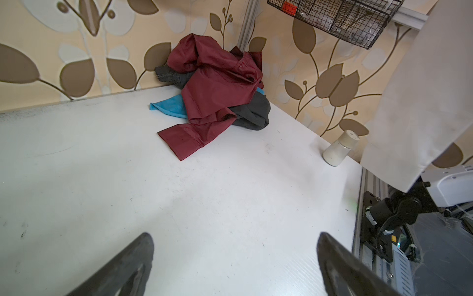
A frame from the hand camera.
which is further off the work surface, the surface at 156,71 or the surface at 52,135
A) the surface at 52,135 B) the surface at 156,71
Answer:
B
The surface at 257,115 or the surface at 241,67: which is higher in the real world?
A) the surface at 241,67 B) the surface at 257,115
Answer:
A
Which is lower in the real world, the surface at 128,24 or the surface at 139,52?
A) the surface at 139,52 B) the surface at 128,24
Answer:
A
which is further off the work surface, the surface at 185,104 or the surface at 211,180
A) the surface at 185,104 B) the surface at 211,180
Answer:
A
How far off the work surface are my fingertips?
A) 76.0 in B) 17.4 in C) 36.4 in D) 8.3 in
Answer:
D
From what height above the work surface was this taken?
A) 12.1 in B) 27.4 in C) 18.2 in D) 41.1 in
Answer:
A
